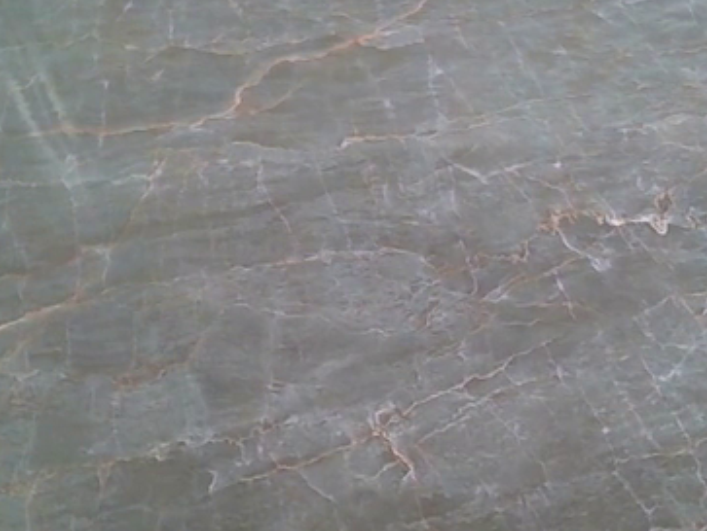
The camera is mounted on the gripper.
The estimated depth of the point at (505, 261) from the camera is 229 millimetres.
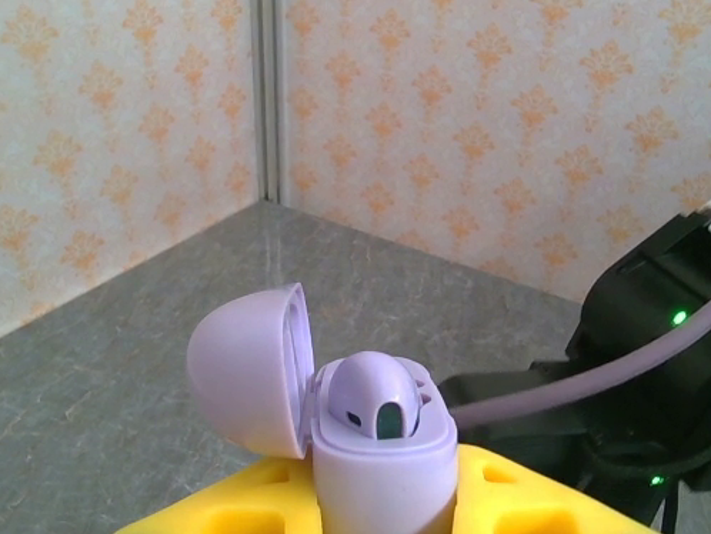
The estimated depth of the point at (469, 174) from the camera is 784 millimetres.
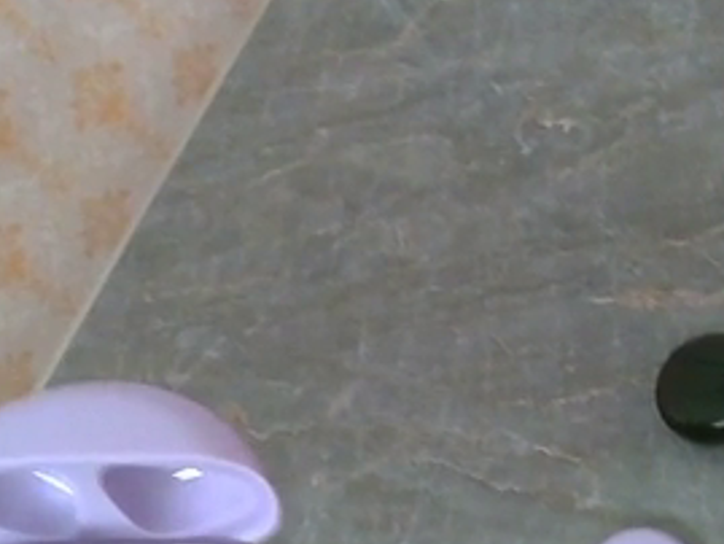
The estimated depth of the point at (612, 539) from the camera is 418 millimetres.
